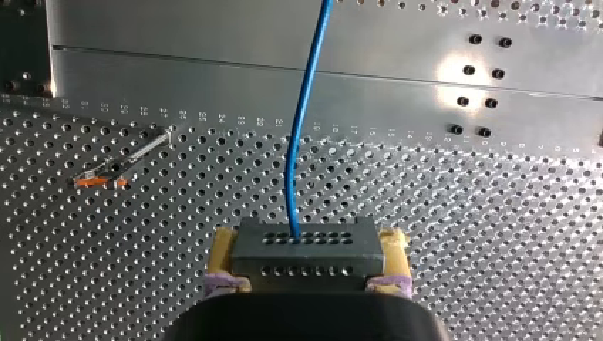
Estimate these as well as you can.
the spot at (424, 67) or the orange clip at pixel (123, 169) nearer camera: The orange clip at pixel (123, 169)
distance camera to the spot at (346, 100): 44 cm
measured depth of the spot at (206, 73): 43 cm
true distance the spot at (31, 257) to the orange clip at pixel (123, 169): 27 cm
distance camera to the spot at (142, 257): 49 cm
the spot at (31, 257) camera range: 49 cm
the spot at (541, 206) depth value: 48 cm
